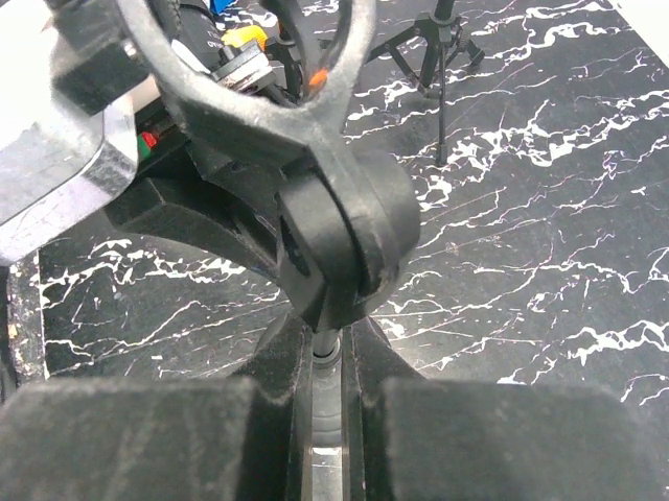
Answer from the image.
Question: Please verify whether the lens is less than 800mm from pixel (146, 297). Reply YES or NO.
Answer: YES

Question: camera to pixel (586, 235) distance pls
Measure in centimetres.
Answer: 38.5cm

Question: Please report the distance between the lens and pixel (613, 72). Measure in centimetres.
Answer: 46.6cm

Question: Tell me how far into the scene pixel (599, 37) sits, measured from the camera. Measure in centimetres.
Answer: 48.9cm

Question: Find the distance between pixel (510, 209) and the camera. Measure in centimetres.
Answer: 39.6cm

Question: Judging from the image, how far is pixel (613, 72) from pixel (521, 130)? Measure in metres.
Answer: 0.148m

